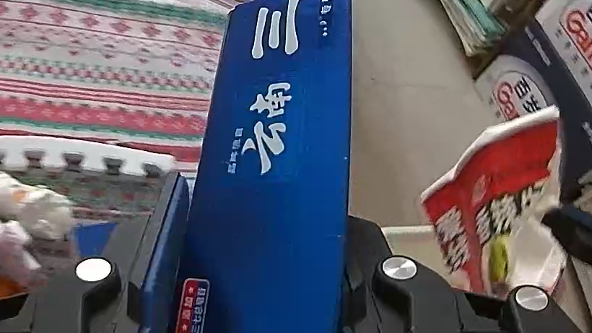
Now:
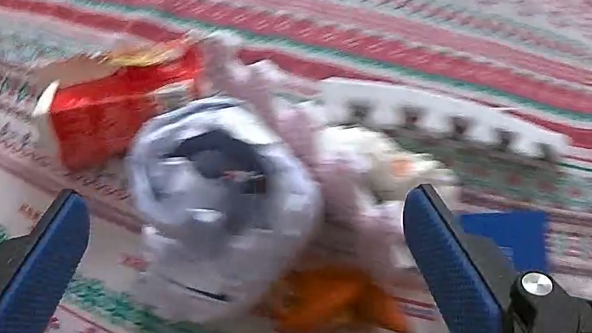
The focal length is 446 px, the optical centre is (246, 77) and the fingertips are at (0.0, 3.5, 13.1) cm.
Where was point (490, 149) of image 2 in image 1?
[104, 174]
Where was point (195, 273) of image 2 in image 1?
out of view
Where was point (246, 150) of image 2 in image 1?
out of view
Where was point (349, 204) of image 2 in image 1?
out of view
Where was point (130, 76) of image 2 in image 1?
out of view
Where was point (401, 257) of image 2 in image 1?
[29, 262]
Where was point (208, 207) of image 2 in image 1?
out of view
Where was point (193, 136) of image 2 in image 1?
out of view
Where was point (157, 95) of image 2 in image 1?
out of view
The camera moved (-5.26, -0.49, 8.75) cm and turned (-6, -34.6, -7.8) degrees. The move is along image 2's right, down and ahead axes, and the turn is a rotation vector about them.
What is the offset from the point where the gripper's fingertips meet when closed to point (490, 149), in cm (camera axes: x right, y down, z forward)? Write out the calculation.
Match in image 1: (104, 174)
Lens distortion: too large to triangulate
Depth by eye ≈ 21.2 cm
Right of the camera ≈ 13.1 cm
Down from the camera ≈ 3.9 cm
From the fingertips = (right, down, depth) - fingertips = (13.1, 3.9, 21.2) - (0.0, 3.5, 13.1) = (13.1, 0.4, 8.1) cm
If I closed now, would that point be between the fingertips? no
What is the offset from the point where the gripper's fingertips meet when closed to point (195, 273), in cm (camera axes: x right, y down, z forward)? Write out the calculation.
Match in image 1: out of view, so can't triangulate
Depth by eye ≈ 14.2 cm
Right of the camera ≈ -1.8 cm
Down from the camera ≈ 6.7 cm
From the fingertips = (right, down, depth) - fingertips = (-1.8, 6.7, 14.2) - (0.0, 3.5, 13.1) = (-1.8, 3.2, 1.1) cm
If I closed now, would that point be between the fingertips? no
